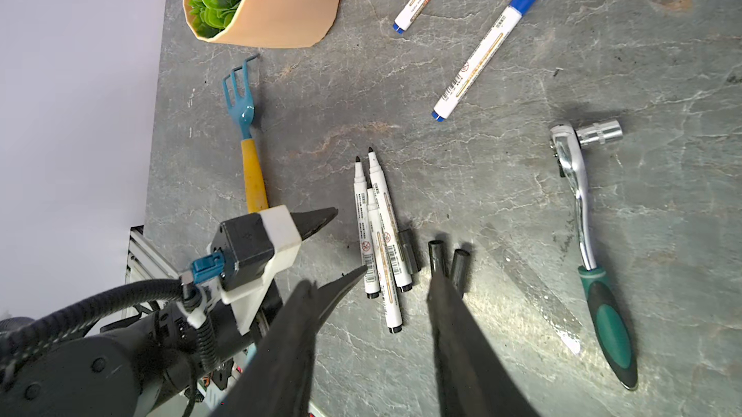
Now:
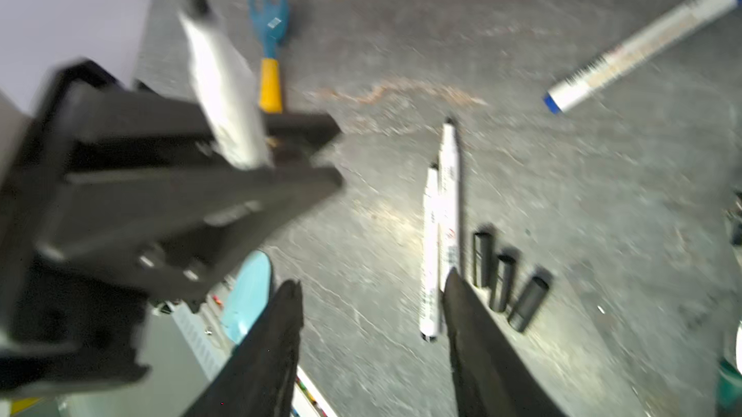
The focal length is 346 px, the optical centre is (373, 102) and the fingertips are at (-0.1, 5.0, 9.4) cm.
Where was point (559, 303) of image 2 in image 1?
[481, 265]
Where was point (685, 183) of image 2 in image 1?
[530, 143]
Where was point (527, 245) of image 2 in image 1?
[450, 226]
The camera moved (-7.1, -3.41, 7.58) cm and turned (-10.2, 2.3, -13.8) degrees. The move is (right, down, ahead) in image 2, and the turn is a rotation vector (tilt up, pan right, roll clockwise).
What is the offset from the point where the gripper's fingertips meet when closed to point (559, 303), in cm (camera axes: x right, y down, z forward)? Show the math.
In image 1: (481, 265)
Lens distortion: small
Corrected for the turn = (481, 265) rotated by (10.2, -2.3, 13.8) degrees = (428, 212)
Disparity in x = 428 - 559 = -131 px
Pixels from centre = 428 - 373 = 55 px
Depth = (focal length · move right - pixels from centre · move ahead) / disparity = (346 · (-7.1) - 55 · 7.58) / (-131) = (-2456.6 - 416.9) / (-131) = -2873.5 / (-131) = 21.9 cm
Right of the camera ≈ 11.8 cm
Down from the camera ≈ 11.9 cm
From the fingertips = (right, down, depth) - fingertips = (11.8, 11.9, 21.9) - (-0.1, 5.0, 9.4) = (11.9, 6.9, 12.5) cm
Is that point where the fingertips would close? no
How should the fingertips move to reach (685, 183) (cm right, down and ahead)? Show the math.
In image 1: (530, 143)
Lens distortion: small
Corrected for the turn = (530, 143) rotated by (10.2, -2.3, 13.8) degrees = (505, 115)
Disparity in x = 505 - 685 = -180 px
Pixels from centre = 505 - 373 = 132 px
Depth = (focal length · move right - pixels from centre · move ahead) / disparity = (346 · (-7.1) - 132 · 7.58) / (-180) = (-2456.6 - 1000.56) / (-180) = -3457.16 / (-180) = 19.2 cm
Right of the camera ≈ 17.3 cm
Down from the camera ≈ 4.2 cm
From the fingertips = (right, down, depth) - fingertips = (17.3, 4.2, 19.2) - (-0.1, 5.0, 9.4) = (17.4, -0.8, 9.8) cm
Is that point where the fingertips would close? no
